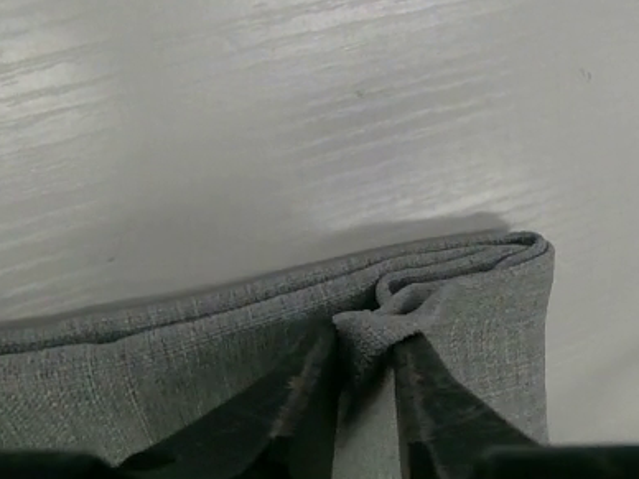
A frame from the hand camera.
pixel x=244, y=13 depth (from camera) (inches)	6
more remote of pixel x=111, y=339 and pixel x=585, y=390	pixel x=585, y=390
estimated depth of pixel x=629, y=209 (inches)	7
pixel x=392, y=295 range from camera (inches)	6
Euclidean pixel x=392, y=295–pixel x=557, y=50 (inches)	3
